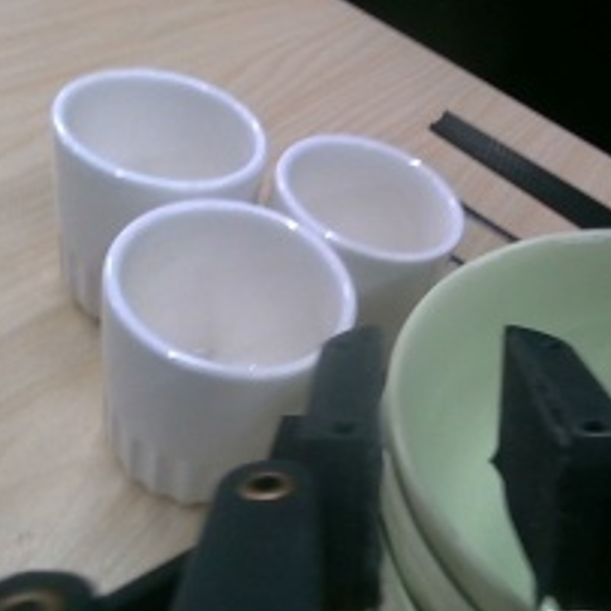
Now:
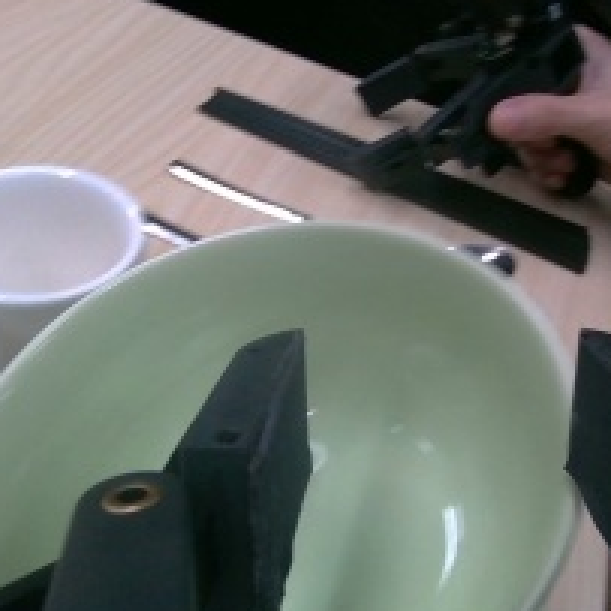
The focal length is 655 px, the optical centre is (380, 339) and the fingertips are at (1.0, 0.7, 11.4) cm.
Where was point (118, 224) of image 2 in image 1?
[441, 208]
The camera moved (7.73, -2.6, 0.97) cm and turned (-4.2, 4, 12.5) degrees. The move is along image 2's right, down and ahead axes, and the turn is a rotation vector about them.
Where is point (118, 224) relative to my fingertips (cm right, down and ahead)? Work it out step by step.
Same point in image 1: (441, 208)
Lens distortion: small
Without the rotation = (441, 208) rotated by (4.2, -4, -12.5) degrees = (361, 153)
Shift in x = 361 - 118 = 243 px
Pixels from centre = 361 - 380 = -19 px
Depth = (focal length · move right - pixels from centre · move ahead) / shift = (655 · 7.73 - (-19) · 0.97) / 243 = (5063.15 - (-18.43)) / 243 = 5081.58 / 243 = 20.9 cm
Right of the camera = (x - centre x) · depth / focal length = (118 - 380) · 20.9 / 655 = -8.4 cm
Down from the camera = (y - centre y) · depth / focal length = (224 - 339) · 20.9 / 655 = -3.7 cm
Offset = (right, down, depth) - fingertips = (-8.4, -3.7, 20.9) - (1.0, 0.7, 11.4) = (-9.4, -4.4, 9.5) cm
Between the fingers? no
